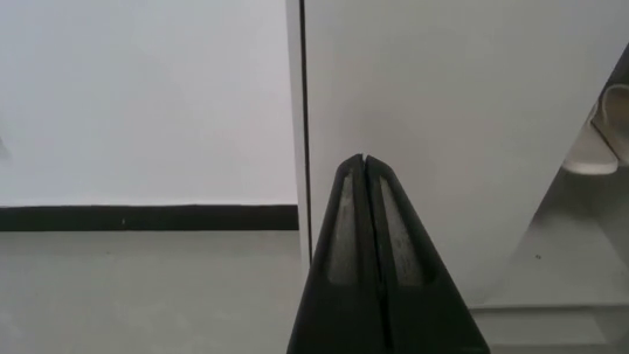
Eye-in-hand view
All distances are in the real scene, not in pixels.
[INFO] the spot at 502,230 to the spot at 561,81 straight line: 15.3 cm.
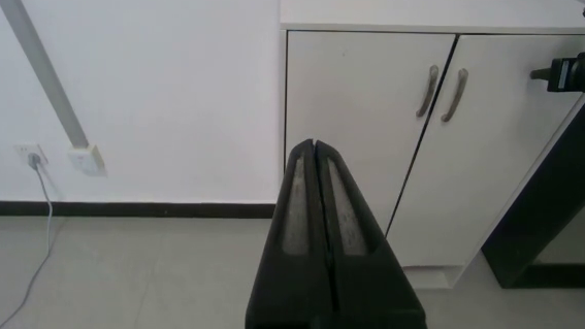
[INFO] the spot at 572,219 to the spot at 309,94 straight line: 57.6 cm.
